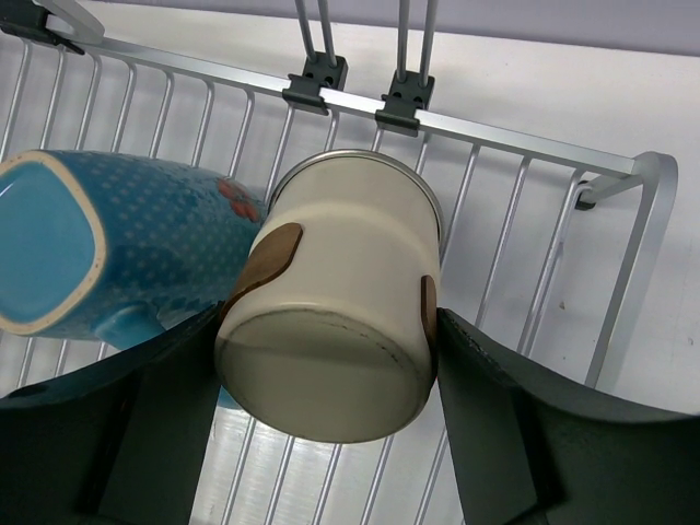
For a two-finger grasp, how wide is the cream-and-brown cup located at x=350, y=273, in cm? approximately 5.9 cm
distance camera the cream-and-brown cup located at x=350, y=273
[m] approximately 0.115 m
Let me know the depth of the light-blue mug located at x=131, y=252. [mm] approximately 130 mm
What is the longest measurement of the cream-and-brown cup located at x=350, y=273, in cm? approximately 10.2 cm
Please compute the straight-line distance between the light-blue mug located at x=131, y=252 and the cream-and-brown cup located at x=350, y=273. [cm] approximately 6.9 cm
